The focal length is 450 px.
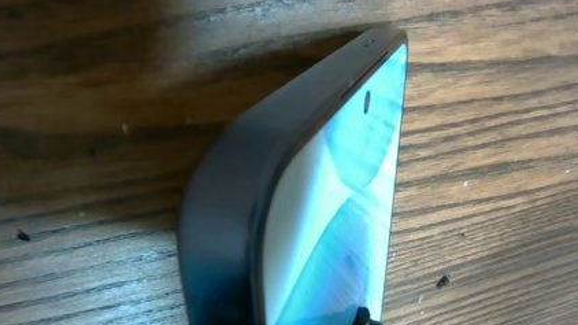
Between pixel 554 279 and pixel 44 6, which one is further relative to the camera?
pixel 554 279

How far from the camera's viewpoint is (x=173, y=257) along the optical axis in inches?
4.08

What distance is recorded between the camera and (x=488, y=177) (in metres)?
0.127

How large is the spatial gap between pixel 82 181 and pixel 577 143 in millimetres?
138

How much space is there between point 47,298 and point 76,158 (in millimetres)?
34

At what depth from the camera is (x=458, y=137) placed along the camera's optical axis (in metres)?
0.117

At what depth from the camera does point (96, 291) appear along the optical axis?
10.1 centimetres

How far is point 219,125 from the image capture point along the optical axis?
0.310 ft

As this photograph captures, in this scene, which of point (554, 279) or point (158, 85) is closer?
point (158, 85)

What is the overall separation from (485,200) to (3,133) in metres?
0.121

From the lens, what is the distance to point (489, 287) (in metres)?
0.149

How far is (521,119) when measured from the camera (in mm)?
122

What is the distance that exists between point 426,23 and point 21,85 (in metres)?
0.082

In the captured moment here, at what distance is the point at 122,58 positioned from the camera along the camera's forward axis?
0.084 meters

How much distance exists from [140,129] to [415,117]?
0.064 m

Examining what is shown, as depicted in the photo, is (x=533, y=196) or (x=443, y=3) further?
(x=533, y=196)

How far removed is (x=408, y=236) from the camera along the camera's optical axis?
126 mm

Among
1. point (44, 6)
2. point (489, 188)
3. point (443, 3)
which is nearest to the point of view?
point (44, 6)

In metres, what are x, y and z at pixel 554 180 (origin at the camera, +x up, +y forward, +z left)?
(-0.006, 0.137, -0.085)

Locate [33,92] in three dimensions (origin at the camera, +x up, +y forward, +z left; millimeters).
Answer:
(12, 81, 45)

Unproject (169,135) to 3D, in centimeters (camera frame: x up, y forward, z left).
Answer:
(0.5, 9.2, 2.4)

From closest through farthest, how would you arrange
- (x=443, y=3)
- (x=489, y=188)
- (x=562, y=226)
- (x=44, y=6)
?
(x=44, y=6) < (x=443, y=3) < (x=489, y=188) < (x=562, y=226)

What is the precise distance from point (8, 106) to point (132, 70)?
0.071 feet
